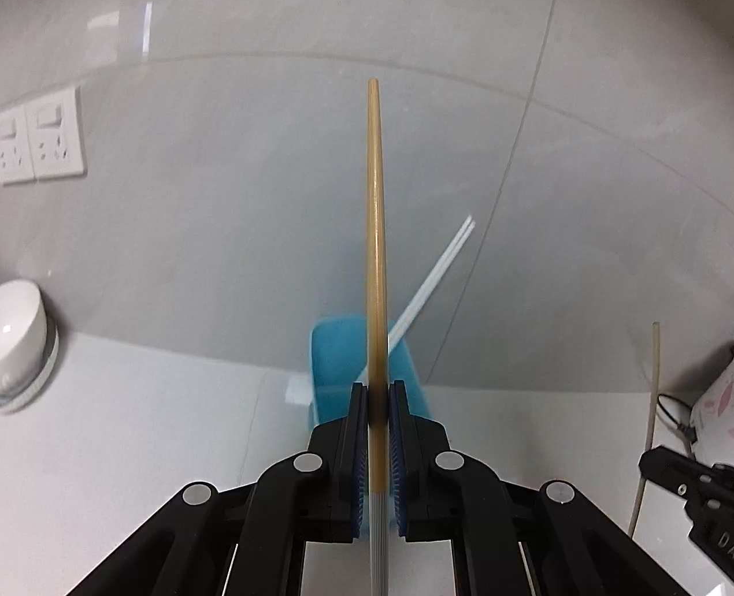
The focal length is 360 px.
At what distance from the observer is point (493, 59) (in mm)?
201

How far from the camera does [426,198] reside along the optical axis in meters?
0.274

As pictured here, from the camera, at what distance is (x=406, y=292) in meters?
0.331

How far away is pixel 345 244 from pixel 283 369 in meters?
0.182

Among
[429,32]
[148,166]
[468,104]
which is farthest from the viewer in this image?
[148,166]

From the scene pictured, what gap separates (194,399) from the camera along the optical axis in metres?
0.354

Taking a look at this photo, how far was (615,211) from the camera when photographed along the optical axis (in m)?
0.267

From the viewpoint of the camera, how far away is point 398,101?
0.743 ft

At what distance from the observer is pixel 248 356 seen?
39.2cm

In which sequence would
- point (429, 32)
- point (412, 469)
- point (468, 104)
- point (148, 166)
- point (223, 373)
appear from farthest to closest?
point (223, 373), point (148, 166), point (468, 104), point (429, 32), point (412, 469)

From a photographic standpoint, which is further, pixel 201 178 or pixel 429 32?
pixel 201 178

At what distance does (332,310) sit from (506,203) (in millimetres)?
190

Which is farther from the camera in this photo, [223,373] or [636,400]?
[636,400]

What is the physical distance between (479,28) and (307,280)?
0.258 metres

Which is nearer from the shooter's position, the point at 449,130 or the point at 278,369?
the point at 449,130

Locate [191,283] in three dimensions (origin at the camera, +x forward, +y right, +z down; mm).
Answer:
(329, -178, -15)

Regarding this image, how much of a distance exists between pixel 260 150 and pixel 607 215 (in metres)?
0.307

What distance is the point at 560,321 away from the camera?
352 mm

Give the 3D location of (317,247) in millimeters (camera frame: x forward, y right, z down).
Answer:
(304, -43, -44)

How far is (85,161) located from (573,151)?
432 millimetres

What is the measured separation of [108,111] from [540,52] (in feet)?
1.142

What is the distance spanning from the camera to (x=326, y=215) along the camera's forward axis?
28.5 cm

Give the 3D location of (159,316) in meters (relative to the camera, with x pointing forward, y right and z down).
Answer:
(0.356, -0.235, 0.019)
